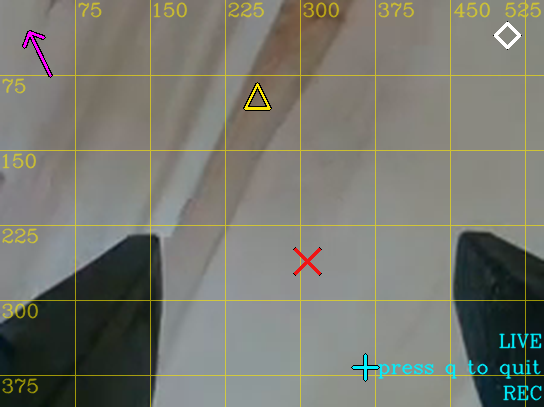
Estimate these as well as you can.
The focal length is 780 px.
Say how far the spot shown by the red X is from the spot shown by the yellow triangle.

about 4.5 centimeters

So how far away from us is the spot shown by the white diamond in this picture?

about 19.7 centimeters

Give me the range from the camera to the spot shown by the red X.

about 20.6 centimeters

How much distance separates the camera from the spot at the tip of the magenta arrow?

about 18.6 centimeters

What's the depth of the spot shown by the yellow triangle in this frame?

about 19.5 centimeters

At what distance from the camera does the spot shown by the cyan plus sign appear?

about 21.4 centimeters

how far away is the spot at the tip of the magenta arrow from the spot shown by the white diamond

about 12.0 centimeters

